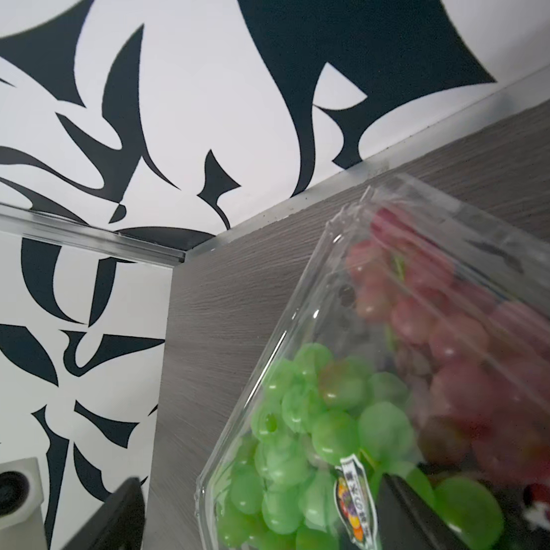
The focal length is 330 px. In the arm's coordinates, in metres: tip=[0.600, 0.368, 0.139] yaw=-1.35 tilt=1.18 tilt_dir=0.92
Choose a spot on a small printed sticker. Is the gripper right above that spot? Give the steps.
Small printed sticker: pixel (355, 495)
Where the gripper would land: (271, 491)
Gap right in the image ≈ 0.000 m
Gap up in the image ≈ -0.004 m
Image right, in the arm's axes = (cos(yaw), sin(yaw)) = (cos(-1.35), sin(-1.35)) = (0.219, -0.976)
Image up, in the arm's axes = (-sin(yaw), cos(yaw)) = (0.976, 0.219)
Move = gap right × image right + gap up × image up = 0.000 × (0.219, -0.976) + (-0.004) × (0.976, 0.219) = (-0.004, -0.001) m
Target = tip + move = (0.600, 0.368) + (-0.004, -0.001) = (0.596, 0.367) m
Length of the move = √((-0.004)² + (-0.001)²) = 0.004 m
Lined up (within 0.02 m)? 0.004 < 0.02, so yes
